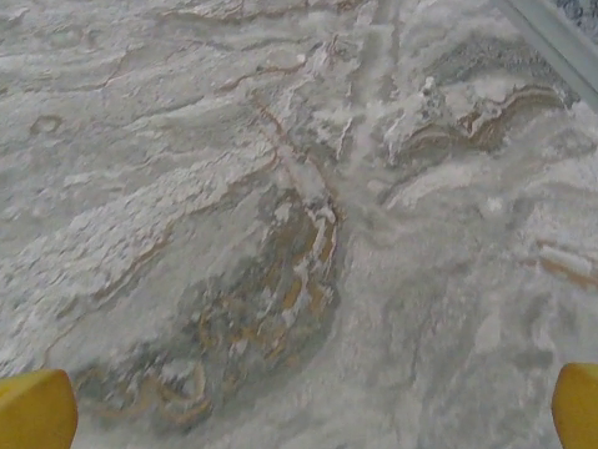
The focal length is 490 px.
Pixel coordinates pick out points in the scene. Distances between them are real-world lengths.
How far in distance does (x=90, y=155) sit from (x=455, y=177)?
0.159 meters

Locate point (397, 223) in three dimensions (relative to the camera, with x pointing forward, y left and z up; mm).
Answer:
(196, -40, 0)

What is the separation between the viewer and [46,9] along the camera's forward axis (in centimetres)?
26.0

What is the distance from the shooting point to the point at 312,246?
0.635 ft

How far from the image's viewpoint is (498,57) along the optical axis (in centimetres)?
23.4

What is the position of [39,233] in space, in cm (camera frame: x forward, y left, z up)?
(20.0, 10.6, -0.4)

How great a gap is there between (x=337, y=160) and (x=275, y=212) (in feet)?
0.120

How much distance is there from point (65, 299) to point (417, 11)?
0.215 meters

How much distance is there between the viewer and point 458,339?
0.176 m

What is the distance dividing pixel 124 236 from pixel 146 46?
0.106 meters

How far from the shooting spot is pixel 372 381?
170 mm

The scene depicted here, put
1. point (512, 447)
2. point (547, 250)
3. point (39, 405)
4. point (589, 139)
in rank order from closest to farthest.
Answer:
point (39, 405) → point (512, 447) → point (547, 250) → point (589, 139)

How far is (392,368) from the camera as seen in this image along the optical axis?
0.172m

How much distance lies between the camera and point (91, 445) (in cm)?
16.5

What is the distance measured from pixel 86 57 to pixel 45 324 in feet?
0.444

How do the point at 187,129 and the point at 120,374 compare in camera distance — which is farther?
the point at 187,129

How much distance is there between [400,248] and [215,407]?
89 mm

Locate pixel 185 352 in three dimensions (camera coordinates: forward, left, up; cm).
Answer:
(17.7, 4.1, -4.6)

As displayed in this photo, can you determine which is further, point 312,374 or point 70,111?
point 70,111

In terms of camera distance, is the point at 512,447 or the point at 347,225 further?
the point at 347,225

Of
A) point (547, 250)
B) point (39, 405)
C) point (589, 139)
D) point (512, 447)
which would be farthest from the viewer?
point (589, 139)

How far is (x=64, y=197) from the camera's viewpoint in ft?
0.680

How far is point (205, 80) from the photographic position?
9.20 inches
